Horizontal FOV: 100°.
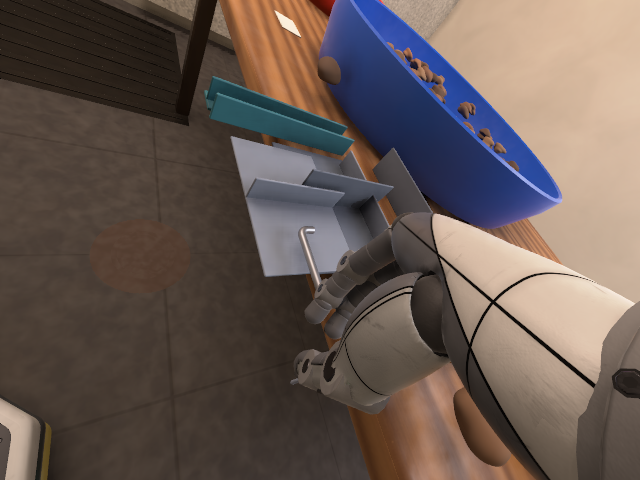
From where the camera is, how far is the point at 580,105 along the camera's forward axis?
1.533m

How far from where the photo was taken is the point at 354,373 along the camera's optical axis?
0.317 ft

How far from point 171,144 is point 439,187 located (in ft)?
3.844

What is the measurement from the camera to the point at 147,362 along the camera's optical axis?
75.2cm

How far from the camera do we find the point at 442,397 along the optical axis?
0.958ft

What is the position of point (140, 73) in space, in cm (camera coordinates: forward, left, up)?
(133.4, 88.5, 82.1)

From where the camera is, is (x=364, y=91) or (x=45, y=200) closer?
(x=364, y=91)

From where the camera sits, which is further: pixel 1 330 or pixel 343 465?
pixel 343 465

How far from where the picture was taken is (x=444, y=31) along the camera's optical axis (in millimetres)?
2173

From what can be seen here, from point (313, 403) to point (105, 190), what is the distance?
103.4cm

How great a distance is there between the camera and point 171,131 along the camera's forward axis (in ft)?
4.094

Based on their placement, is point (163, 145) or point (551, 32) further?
point (551, 32)

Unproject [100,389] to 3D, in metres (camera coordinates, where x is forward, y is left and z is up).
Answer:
(0.674, 0.546, -0.372)

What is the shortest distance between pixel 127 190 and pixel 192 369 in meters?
0.675

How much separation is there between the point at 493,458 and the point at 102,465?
32.22 inches

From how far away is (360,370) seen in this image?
0.094 meters

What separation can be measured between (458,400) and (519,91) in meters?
2.234

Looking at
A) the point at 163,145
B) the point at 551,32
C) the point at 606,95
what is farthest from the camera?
the point at 551,32

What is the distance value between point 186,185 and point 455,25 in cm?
236.9

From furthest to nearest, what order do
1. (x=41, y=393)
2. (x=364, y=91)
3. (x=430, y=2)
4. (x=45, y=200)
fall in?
(x=430, y=2)
(x=45, y=200)
(x=41, y=393)
(x=364, y=91)

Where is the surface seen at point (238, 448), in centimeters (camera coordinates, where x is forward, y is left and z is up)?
(75.9, 22.9, -58.5)

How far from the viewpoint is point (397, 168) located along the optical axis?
0.453 m

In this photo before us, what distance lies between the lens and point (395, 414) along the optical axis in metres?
0.249
